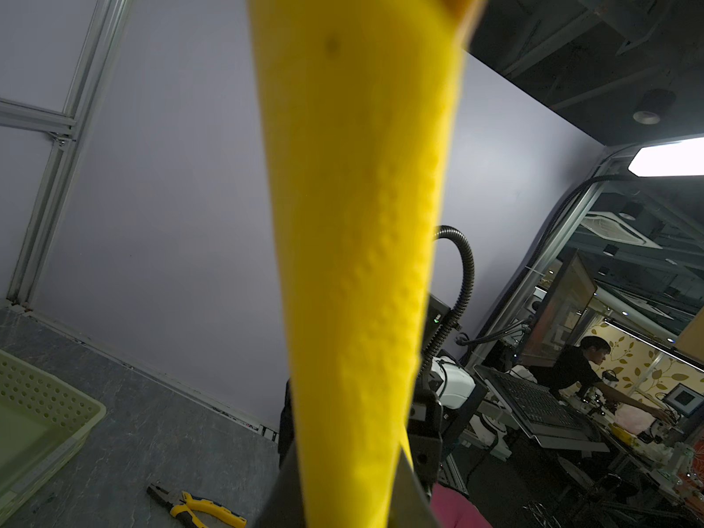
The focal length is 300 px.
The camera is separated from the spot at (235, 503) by 54.6 cm.
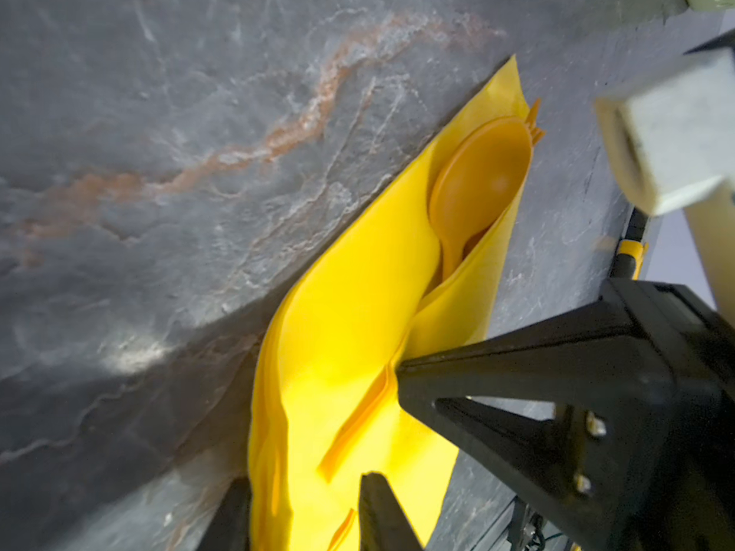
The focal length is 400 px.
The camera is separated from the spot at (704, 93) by 10.2 cm.
